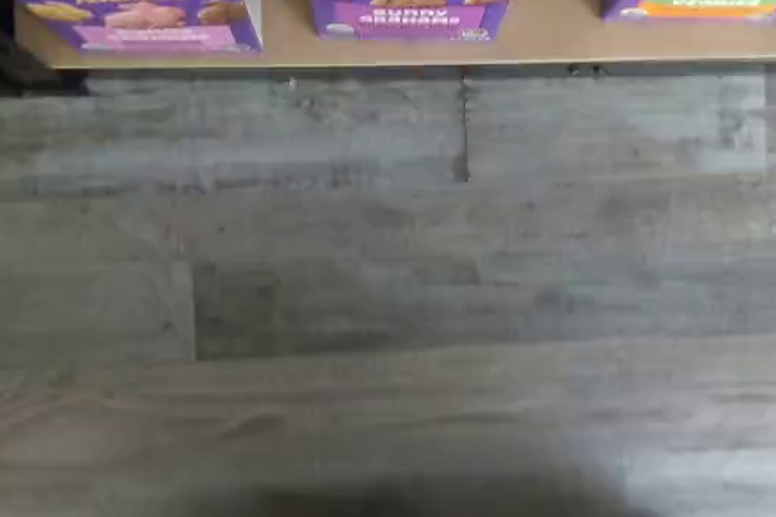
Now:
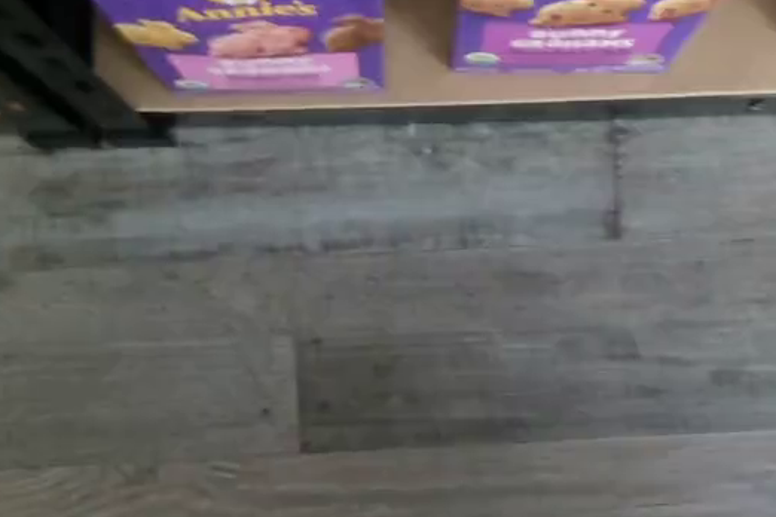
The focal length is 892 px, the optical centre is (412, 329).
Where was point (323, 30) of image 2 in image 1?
[196, 9]
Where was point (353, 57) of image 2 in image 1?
[226, 28]
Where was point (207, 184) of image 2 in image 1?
[114, 131]
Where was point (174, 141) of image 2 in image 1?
[86, 92]
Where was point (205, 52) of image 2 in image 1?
[102, 24]
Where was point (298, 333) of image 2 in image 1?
[194, 259]
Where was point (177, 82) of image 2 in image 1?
[83, 45]
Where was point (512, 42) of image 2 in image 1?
[360, 17]
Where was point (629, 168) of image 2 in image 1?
[475, 121]
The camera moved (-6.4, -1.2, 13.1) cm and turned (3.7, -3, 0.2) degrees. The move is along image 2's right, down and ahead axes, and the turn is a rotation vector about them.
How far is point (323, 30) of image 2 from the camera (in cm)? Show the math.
Match in image 1: (196, 9)
Lens distortion: small
Corrected for the turn = (196, 9) rotated by (-3.7, 3, -0.2) degrees = (248, 76)
Parallax in x = 248 - 323 = -75 px
Pixels from centre = 248 - 412 = -164 px
Depth = (focal length * move right - pixels from centre * move ahead) / parallax = (892 * (-6.4) - (-164) * 13.1) / (-75) = (-5708.8 - (-2148.4)) / (-75) = -3560.4 / (-75) = 47.5 cm
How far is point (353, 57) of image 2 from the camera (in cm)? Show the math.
Match in image 1: (226, 28)
Lens distortion: small
Corrected for the turn = (226, 28) rotated by (-3.7, 3, -0.2) degrees = (276, 94)
Parallax in x = 276 - 353 = -77 px
Pixels from centre = 276 - 412 = -136 px
Depth = (focal length * move right - pixels from centre * move ahead) / parallax = (892 * (-6.4) - (-136) * 13.1) / (-77) = (-5708.8 - (-1781.6)) / (-77) = -3927.2 / (-77) = 51.0 cm
